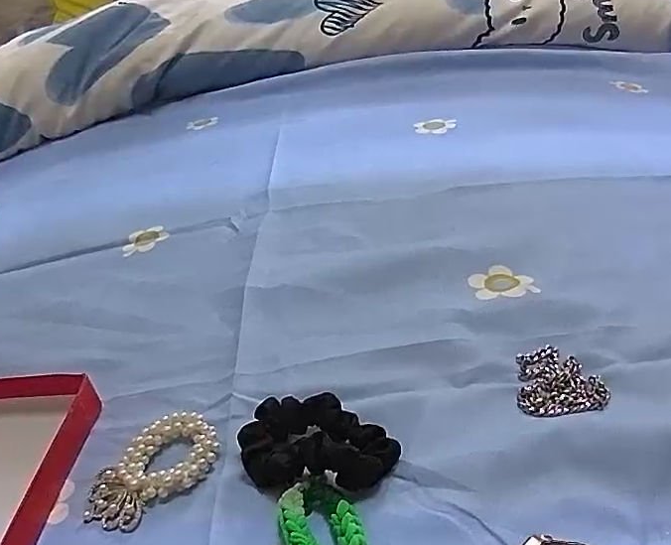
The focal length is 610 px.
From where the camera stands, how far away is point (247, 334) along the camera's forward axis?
0.422 meters

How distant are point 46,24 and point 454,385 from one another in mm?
1754

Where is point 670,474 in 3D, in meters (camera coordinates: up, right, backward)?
(-0.093, 0.176, -0.270)

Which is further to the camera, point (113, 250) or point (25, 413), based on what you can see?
point (113, 250)

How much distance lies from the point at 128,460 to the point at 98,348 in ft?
0.453

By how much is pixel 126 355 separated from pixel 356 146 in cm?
35.8

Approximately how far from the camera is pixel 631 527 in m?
0.251

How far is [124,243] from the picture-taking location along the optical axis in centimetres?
57.8

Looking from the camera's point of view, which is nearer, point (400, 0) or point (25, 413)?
point (25, 413)

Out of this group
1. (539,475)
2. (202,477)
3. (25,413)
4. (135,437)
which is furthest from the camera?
(25,413)

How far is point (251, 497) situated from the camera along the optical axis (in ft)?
0.996

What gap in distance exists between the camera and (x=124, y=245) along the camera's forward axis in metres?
0.574

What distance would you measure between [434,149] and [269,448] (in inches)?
16.39

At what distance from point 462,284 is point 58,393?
295mm

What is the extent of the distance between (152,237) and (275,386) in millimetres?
266

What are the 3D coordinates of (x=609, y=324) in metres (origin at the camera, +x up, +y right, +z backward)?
(-0.026, 0.183, -0.380)

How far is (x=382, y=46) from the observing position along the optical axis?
88.3 cm

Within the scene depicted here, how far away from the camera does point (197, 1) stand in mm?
959

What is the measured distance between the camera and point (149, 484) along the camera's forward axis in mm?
313

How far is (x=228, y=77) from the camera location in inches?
35.82

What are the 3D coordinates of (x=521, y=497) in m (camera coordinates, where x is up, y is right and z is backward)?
(-0.106, 0.094, -0.277)

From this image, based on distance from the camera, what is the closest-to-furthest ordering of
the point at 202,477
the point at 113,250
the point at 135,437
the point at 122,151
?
the point at 202,477, the point at 135,437, the point at 113,250, the point at 122,151

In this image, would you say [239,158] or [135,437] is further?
[239,158]
